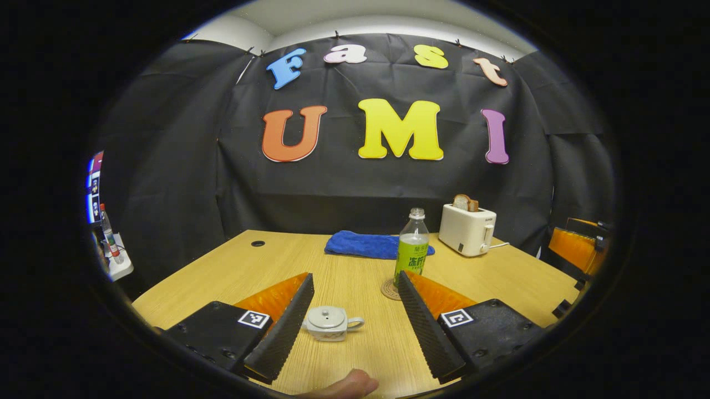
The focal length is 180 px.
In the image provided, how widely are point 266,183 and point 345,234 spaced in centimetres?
41.6

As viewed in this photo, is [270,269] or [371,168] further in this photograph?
[371,168]

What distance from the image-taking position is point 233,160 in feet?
2.239

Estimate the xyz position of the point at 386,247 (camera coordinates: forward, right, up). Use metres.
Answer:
(0.524, 0.100, -0.156)

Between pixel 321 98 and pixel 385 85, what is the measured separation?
298mm

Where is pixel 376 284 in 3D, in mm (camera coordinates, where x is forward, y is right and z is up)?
(368, 52, -211)

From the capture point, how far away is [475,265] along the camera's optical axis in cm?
39.4

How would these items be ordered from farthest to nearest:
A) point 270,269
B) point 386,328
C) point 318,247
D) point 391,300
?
point 318,247 → point 270,269 → point 391,300 → point 386,328

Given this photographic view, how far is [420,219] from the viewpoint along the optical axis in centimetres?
29.3

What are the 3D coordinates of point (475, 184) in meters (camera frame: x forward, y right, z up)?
(0.616, 0.507, 0.089)

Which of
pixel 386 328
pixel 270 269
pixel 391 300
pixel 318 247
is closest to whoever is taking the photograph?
pixel 386 328

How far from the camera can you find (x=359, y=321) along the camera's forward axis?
20.5 cm

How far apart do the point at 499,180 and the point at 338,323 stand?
0.818 metres

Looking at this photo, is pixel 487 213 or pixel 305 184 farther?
pixel 305 184

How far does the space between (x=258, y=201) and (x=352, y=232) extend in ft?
1.443

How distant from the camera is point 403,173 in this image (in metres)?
0.638

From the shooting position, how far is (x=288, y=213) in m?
0.697

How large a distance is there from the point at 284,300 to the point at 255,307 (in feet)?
0.069

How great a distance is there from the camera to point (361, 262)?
47.6cm

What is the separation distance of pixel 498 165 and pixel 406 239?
0.658 m

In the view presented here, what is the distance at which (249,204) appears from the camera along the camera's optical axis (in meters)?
0.720

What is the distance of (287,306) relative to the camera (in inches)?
3.41

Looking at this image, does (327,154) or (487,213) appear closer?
(487,213)
